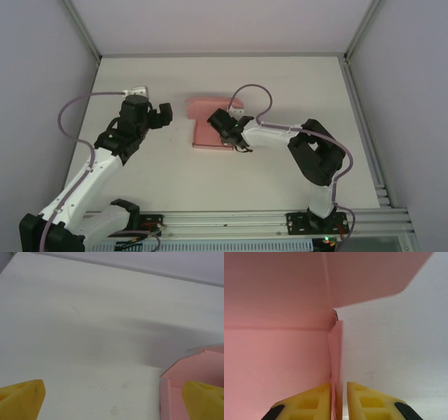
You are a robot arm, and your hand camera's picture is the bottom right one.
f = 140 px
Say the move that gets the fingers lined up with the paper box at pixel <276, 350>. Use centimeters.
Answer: left: 5.1; up: 1.3
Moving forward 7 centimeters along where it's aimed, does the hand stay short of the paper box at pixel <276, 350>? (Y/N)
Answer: N.
